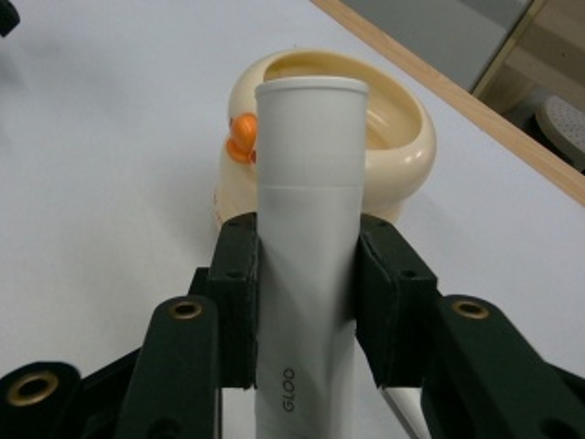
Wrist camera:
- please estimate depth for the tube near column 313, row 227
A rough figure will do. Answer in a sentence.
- The range from the camera to the tube near column 313, row 227 is 3 inches.
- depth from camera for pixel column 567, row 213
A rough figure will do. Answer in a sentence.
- The distance between the lens and pixel column 567, row 213 is 14 inches.
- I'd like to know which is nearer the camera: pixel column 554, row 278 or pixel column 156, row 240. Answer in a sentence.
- Out of pixel column 554, row 278 and pixel column 156, row 240, closest to the camera is pixel column 156, row 240.
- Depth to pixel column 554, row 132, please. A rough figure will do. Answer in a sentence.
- The distance from the camera to pixel column 554, row 132 is 64 inches.
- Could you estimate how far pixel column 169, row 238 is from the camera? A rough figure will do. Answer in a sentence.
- In camera coordinates, pixel column 169, row 238 has a depth of 9 inches.
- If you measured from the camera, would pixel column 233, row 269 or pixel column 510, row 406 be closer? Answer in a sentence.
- From the camera's viewpoint, the closer of pixel column 233, row 269 and pixel column 510, row 406 is pixel column 510, row 406.
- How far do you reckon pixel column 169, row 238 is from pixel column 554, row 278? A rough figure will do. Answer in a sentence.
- A string stretched from pixel column 169, row 238 to pixel column 554, row 278 would measure 11 inches.
